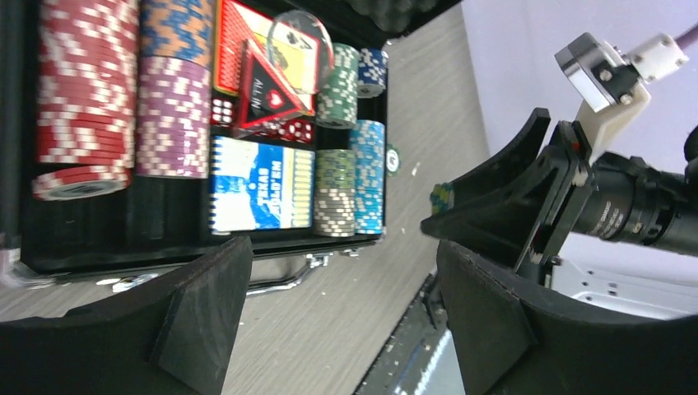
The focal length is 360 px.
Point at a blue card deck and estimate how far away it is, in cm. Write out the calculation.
Location: (262, 186)
Endpoints: (261, 230), (263, 143)
Apparent size = sqrt((263 - 261)^2 + (230 - 143)^2) = 87 px
Physical size: about 6.5 cm
Distance from the camera = focal length * physical size / apparent size = 360 * 6.5 / 87 = 26.9 cm
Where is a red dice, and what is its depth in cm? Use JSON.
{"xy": [222, 111], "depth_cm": 24.1}
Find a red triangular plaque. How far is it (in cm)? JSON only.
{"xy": [267, 95], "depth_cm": 26.0}
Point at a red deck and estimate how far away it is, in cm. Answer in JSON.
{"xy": [227, 49], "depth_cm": 24.4}
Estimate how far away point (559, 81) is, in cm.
61.3
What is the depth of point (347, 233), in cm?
31.3
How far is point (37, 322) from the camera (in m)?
0.05
